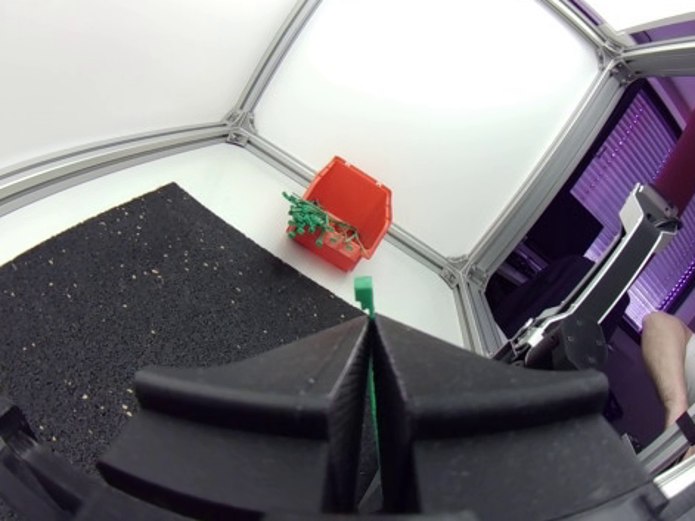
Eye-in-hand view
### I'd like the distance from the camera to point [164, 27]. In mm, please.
Around 357 mm.

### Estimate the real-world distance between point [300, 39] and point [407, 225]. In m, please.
About 0.544 m.

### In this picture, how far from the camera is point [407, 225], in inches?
Depth: 32.8 in.

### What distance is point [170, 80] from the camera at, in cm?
Its depth is about 46.3 cm.

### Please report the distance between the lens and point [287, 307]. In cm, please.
About 41.3 cm from the camera.

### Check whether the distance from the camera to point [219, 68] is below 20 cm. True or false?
False

